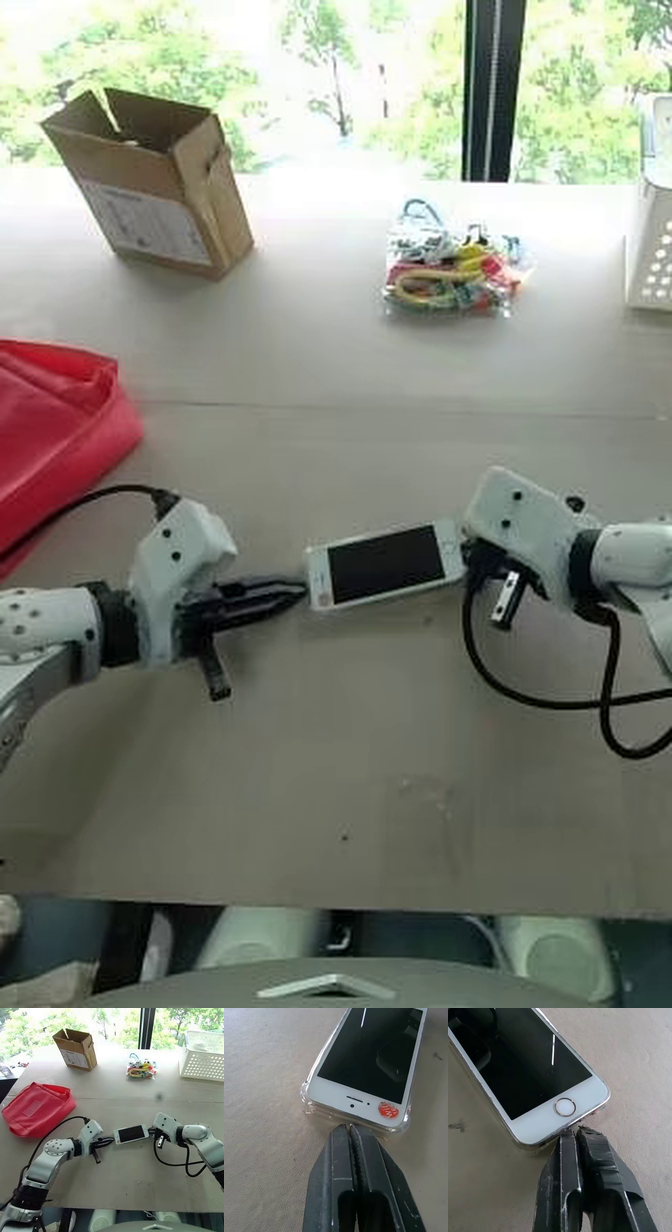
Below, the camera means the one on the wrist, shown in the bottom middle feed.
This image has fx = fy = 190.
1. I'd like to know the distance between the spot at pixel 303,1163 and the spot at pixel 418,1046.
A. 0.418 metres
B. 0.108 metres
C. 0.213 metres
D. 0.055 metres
B
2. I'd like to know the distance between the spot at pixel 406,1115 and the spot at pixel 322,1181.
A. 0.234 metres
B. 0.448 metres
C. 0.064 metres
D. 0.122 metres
C
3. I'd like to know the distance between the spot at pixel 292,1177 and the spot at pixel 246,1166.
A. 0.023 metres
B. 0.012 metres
A
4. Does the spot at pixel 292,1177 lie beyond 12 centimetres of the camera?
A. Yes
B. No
B
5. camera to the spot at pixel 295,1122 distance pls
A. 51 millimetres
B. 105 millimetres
B
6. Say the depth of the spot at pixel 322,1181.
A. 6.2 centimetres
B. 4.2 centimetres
A
